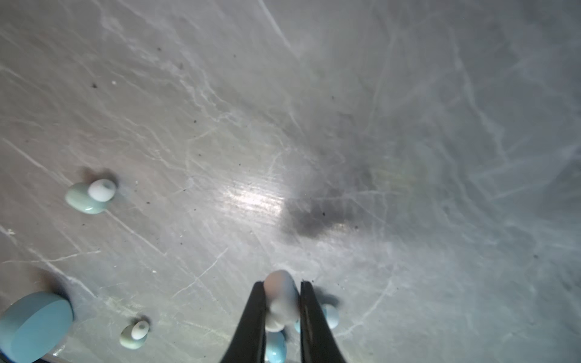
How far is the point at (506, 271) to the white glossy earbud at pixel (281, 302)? 4.3 in
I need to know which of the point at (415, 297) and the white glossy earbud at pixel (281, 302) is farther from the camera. The point at (415, 297)
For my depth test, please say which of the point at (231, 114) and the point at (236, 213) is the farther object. The point at (236, 213)
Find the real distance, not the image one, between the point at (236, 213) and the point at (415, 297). 4.4 in
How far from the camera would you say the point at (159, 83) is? 3.9 in
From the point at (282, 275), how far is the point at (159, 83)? 4.0 in
